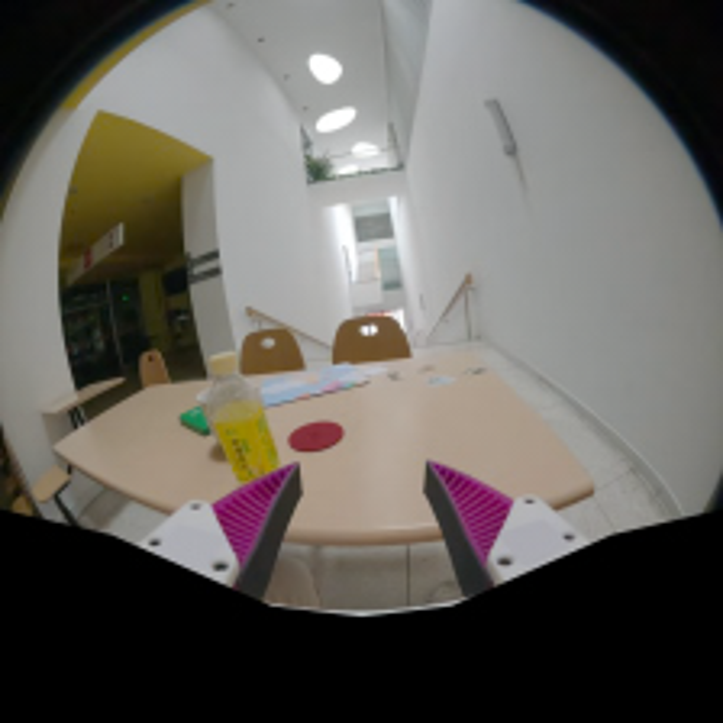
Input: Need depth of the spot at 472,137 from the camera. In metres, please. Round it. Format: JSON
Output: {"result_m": 2.09}
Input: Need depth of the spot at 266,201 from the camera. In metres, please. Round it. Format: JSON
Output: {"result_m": 3.95}
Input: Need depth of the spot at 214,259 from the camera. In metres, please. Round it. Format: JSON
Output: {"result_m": 3.17}
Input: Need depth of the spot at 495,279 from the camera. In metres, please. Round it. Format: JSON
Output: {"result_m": 2.81}
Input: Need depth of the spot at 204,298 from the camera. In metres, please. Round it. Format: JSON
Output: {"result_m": 3.36}
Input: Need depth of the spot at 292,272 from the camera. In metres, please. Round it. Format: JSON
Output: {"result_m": 4.84}
